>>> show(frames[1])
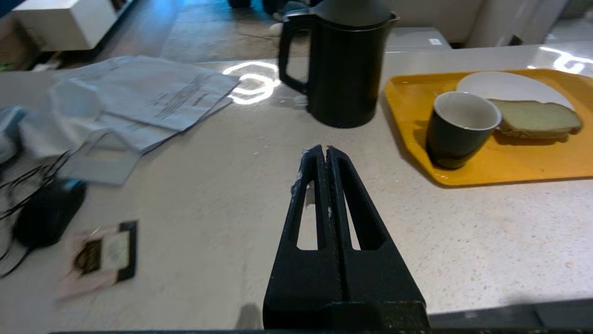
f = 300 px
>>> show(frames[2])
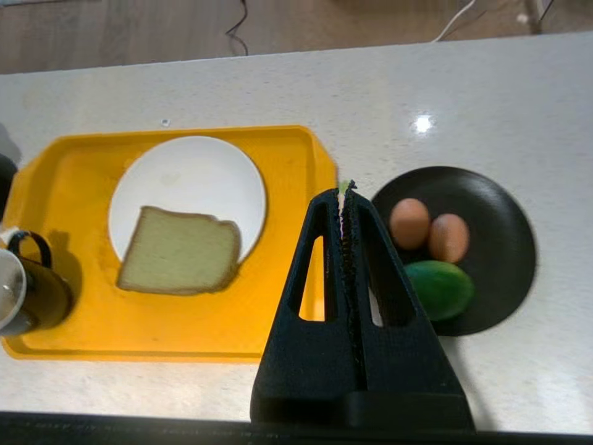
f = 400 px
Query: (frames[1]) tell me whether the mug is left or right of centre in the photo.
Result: right
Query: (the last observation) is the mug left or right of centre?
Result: left
